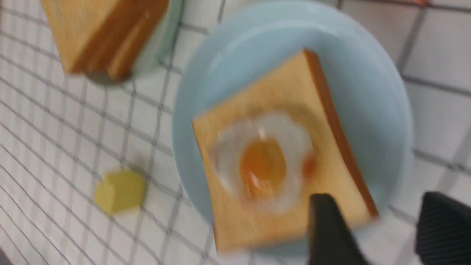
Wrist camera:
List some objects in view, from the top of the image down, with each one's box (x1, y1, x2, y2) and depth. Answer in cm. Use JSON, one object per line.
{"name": "bread slice", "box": [107, 0, 169, 81], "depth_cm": 32.4}
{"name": "bread slice", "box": [41, 0, 137, 73], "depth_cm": 29.6}
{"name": "bread slice", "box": [87, 0, 155, 72], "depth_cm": 30.1}
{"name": "light green bowl", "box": [85, 0, 184, 86], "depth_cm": 29.9}
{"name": "light blue plate", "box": [173, 1, 413, 223], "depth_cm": 19.8}
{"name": "bread slice", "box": [192, 50, 378, 252], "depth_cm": 20.3}
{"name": "yellow block", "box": [94, 170, 146, 215], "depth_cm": 34.6}

